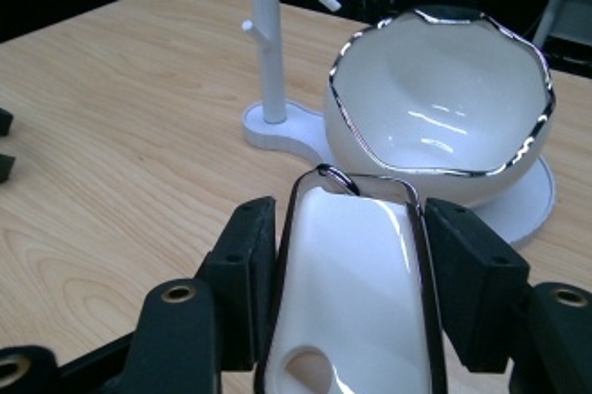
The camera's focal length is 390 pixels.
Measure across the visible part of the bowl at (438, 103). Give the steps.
Physical size: about 12.9 cm
Edges: (335, 64), (545, 139)
Size in the image = sqrt((545 - 335)^2 + (139 - 64)^2) = 223 px
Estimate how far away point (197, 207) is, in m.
0.29
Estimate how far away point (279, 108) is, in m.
0.33
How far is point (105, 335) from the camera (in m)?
0.22
